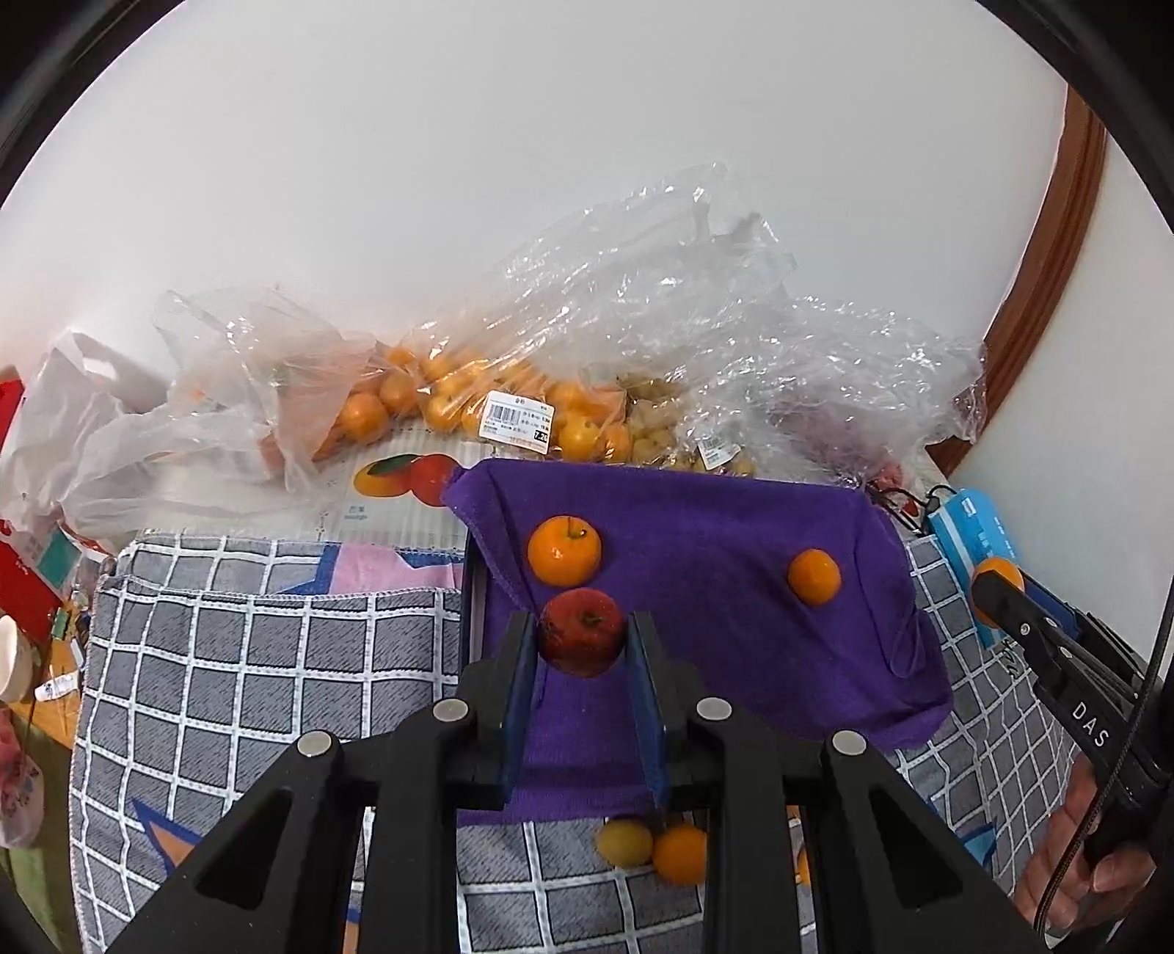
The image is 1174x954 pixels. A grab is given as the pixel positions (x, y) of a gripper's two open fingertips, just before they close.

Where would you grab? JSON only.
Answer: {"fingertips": [[778, 556], [831, 617]]}

